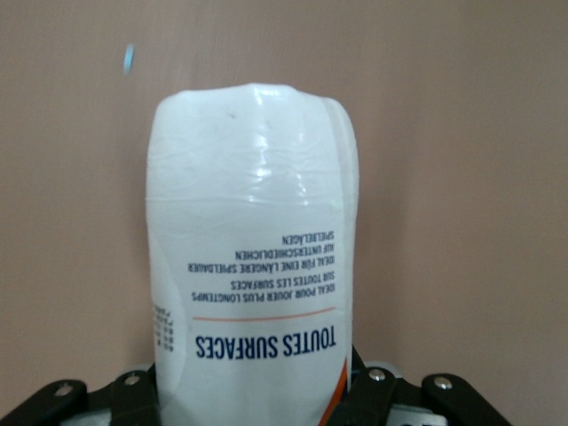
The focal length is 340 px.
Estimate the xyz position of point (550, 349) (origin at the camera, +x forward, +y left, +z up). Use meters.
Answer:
(0.195, -0.151, -0.077)

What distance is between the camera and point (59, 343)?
0.533ft

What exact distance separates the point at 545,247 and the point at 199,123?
19.6 centimetres

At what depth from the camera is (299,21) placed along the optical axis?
161 millimetres

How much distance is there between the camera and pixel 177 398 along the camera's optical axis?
0.098 m

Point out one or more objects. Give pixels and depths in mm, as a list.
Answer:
- can [254,239]: 91 mm

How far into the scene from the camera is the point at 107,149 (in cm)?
15.7

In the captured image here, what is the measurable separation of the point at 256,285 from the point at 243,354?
1.9cm

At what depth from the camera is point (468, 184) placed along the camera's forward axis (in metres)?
0.179

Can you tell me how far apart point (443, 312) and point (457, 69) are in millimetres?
127

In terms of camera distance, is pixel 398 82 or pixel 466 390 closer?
pixel 466 390

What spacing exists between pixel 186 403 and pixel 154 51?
0.144 metres

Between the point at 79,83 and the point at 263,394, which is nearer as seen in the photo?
the point at 263,394

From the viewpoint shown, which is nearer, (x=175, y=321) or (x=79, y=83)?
(x=175, y=321)

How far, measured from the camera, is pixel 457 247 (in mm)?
182

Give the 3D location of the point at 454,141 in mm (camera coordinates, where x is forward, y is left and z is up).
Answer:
(176, -87, 38)

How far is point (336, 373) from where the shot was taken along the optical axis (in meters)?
0.102

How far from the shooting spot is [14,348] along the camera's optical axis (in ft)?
0.526
